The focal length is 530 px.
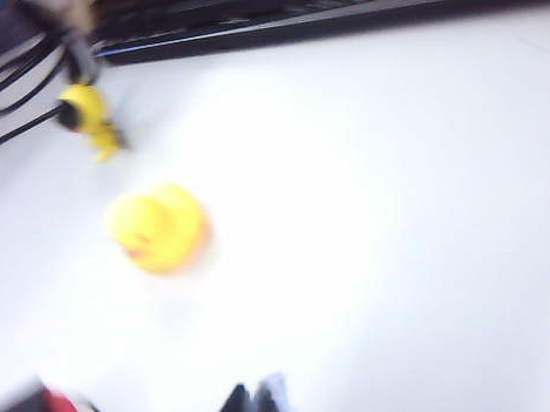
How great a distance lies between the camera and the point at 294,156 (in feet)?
1.007

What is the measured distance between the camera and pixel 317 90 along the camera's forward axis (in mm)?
337

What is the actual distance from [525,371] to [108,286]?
0.211 m

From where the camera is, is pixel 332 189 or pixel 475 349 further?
pixel 332 189

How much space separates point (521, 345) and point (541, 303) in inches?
0.76

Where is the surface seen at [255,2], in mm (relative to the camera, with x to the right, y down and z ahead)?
(-14, -140, 364)

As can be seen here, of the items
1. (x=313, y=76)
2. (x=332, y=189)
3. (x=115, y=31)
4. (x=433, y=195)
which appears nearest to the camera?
(x=433, y=195)

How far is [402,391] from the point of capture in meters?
0.204

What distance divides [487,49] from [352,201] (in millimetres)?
126

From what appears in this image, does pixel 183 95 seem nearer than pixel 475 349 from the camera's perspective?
No

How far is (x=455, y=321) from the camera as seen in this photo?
213mm

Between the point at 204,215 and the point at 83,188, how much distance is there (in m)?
0.107

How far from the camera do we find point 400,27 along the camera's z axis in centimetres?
34.6

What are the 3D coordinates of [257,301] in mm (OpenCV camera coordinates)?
(-8, 45, 255)

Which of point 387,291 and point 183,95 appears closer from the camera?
point 387,291

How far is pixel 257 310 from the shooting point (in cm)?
25.2

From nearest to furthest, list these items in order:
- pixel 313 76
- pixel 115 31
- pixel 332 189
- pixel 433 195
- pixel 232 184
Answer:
pixel 433 195, pixel 332 189, pixel 232 184, pixel 313 76, pixel 115 31

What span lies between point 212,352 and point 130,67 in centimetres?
28.1

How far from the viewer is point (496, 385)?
19.2cm

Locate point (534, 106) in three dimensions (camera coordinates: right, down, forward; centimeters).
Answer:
(13.2, -5.1, 26.5)

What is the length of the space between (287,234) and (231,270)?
0.111ft

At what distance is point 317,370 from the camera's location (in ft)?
0.730

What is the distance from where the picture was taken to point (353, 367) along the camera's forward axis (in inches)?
8.54
